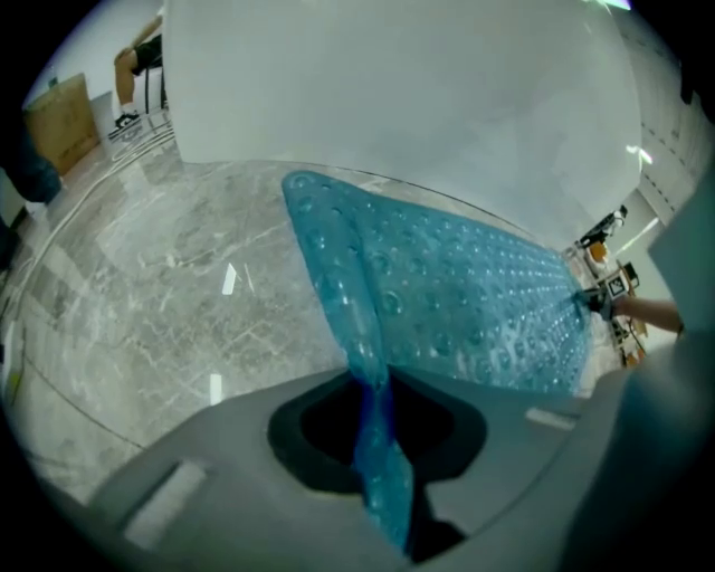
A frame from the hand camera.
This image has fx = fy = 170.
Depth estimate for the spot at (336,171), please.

Roughly 25.5 centimeters.

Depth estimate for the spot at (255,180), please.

Roughly 19.5 centimeters.

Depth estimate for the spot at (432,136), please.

Roughly 22.7 centimeters.

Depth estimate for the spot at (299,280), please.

Roughly 14.9 centimeters.

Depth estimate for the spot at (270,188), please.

Roughly 19.4 centimeters.

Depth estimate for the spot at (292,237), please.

Roughly 16.8 centimeters.

